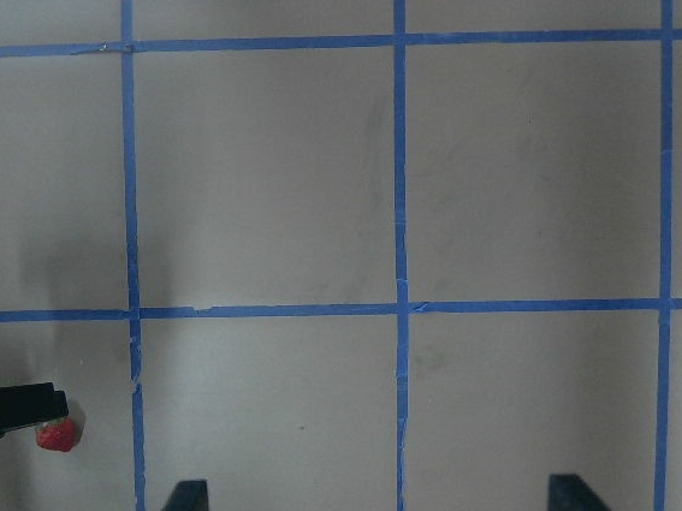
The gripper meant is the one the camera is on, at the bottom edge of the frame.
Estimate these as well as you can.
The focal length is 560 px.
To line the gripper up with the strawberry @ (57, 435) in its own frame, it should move 25.6cm left and 10.3cm down.
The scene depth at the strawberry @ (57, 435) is 48.6cm.
